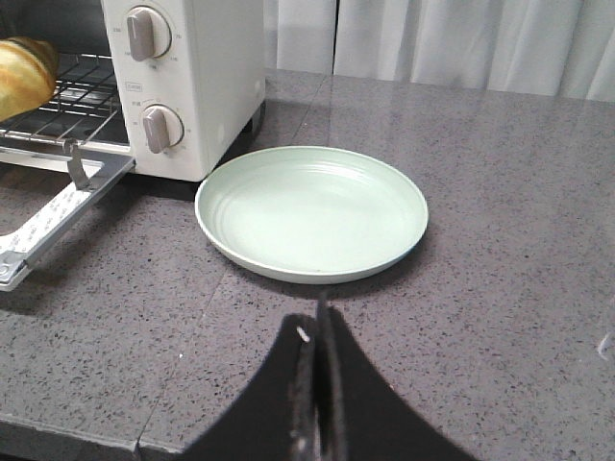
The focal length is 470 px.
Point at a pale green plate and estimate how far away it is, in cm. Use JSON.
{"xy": [312, 212], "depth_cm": 43.0}
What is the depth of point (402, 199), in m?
0.430
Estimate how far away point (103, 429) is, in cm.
25.9
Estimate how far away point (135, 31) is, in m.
0.334
